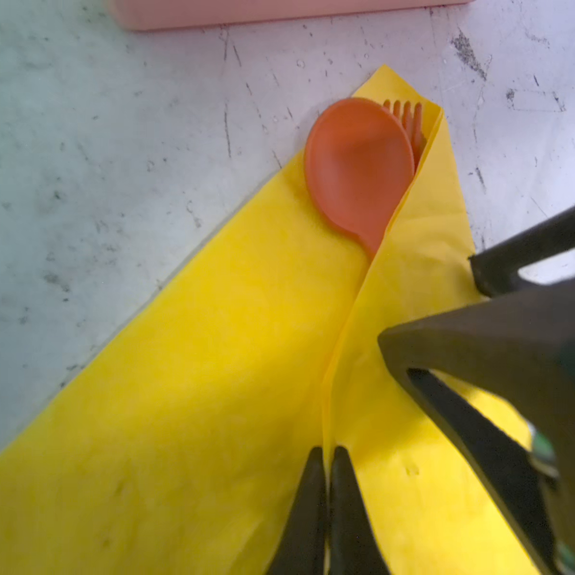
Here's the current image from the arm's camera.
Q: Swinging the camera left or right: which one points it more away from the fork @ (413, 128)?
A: Left.
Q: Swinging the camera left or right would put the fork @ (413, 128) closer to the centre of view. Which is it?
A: Right.
